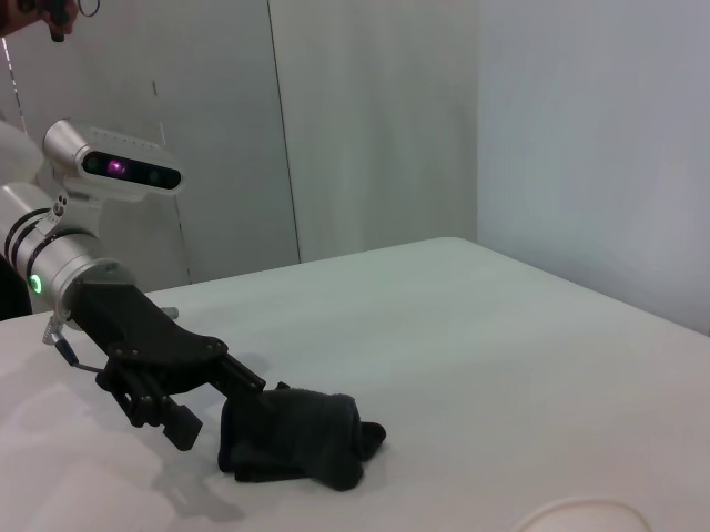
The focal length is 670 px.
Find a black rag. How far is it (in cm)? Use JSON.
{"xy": [314, 437], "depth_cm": 41.8}
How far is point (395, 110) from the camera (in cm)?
126.1
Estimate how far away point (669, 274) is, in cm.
64.0
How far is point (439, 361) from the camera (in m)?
0.565
